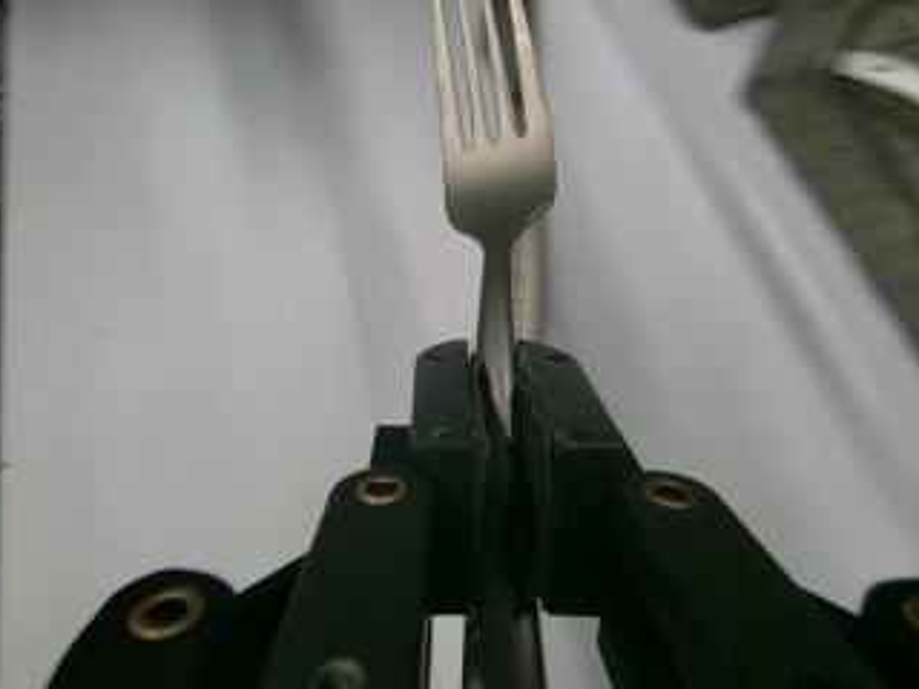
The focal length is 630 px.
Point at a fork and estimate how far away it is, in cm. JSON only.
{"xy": [498, 159], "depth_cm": 11.7}
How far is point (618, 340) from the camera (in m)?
0.184
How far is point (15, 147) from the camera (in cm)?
22.3
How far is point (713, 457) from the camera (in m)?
0.169
